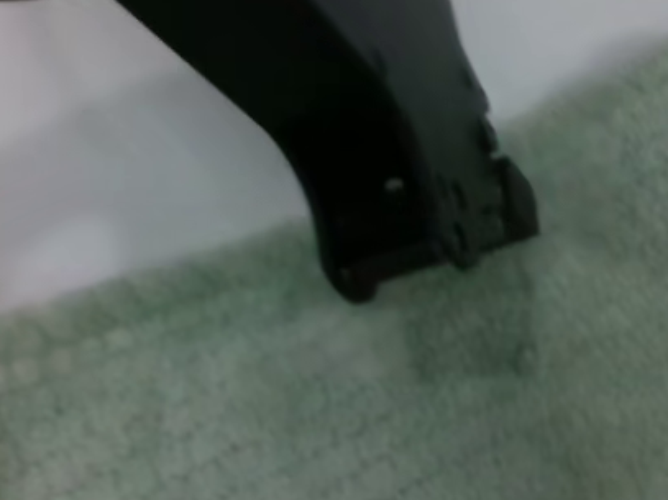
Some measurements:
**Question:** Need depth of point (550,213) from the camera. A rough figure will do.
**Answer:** 262 millimetres.

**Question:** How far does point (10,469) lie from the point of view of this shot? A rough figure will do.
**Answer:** I'd say 224 millimetres.

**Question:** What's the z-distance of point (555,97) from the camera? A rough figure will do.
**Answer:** 289 millimetres.

